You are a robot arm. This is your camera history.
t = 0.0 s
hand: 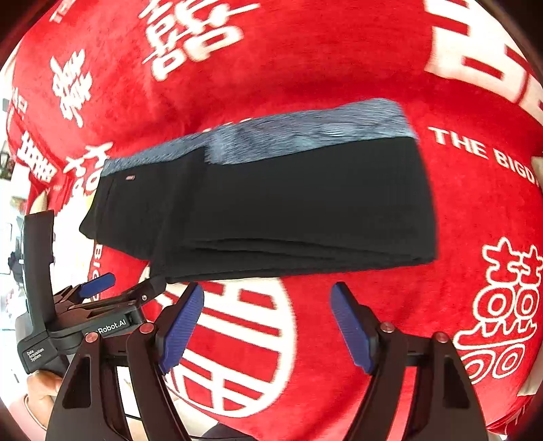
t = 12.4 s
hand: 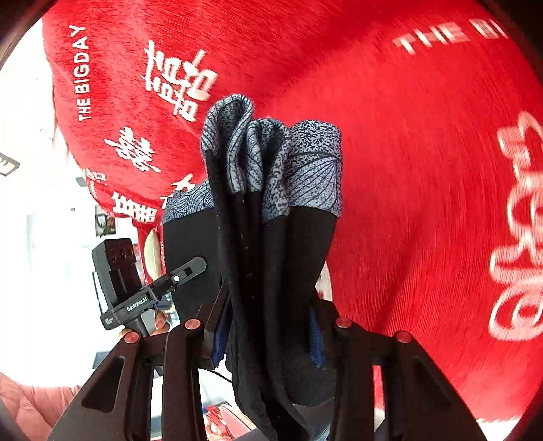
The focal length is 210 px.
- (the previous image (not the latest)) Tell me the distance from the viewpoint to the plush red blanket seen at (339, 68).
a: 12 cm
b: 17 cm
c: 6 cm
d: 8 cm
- b
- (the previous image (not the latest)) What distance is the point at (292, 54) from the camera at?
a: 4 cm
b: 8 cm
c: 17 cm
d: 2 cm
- c
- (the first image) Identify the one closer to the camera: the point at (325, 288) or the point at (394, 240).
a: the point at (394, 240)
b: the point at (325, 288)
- a
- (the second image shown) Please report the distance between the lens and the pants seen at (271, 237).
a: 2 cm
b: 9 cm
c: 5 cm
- b
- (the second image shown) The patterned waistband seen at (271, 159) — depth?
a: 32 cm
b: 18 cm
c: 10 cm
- c
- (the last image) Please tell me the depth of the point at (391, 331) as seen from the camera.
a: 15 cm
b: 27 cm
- a
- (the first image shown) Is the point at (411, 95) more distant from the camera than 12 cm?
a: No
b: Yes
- b
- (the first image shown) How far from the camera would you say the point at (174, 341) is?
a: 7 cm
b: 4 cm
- a
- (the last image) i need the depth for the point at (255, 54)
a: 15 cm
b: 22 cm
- b
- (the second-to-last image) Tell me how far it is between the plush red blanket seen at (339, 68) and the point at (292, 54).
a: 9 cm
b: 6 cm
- b
